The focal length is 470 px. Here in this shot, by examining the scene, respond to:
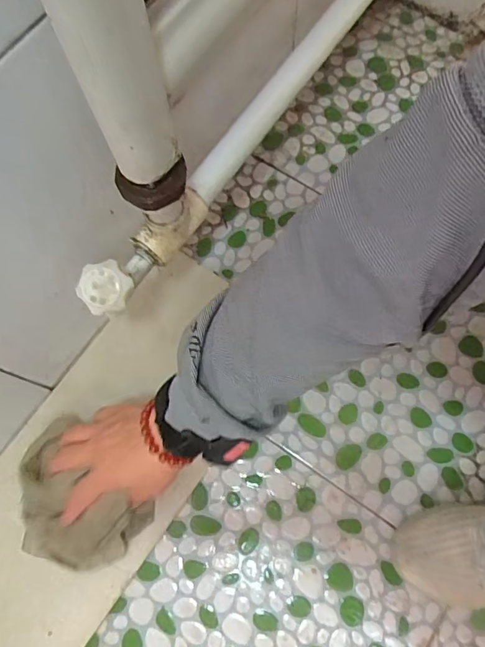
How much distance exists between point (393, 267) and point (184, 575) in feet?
1.427

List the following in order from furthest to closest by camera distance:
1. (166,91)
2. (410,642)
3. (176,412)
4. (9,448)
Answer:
1. (9,448)
2. (410,642)
3. (176,412)
4. (166,91)

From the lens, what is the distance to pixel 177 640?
1.596ft

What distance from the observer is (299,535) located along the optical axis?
0.512 meters

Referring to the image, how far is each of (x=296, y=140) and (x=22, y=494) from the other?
54.5 cm

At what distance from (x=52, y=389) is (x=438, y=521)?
445 millimetres

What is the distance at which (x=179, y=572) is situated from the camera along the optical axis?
504mm

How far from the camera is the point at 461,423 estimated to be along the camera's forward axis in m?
0.538

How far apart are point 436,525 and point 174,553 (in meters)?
0.274

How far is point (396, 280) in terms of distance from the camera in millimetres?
212

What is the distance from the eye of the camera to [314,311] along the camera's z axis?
0.810 feet

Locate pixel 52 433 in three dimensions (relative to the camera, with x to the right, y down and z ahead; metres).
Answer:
(-0.200, 0.116, 0.497)

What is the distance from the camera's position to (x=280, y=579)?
500 millimetres

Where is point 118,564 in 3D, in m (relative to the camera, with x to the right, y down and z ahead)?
(-0.130, 0.253, 0.494)

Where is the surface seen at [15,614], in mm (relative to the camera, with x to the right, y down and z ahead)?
(-237, 304, 492)

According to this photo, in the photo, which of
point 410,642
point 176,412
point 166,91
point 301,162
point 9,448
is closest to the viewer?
point 166,91

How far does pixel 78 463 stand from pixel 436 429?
15.18 inches

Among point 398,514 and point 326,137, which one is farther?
point 326,137

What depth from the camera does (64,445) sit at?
0.448 m

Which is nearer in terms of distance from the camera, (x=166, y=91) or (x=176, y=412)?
(x=166, y=91)

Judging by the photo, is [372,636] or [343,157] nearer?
[372,636]

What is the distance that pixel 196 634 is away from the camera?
487 mm

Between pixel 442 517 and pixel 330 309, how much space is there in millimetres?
345
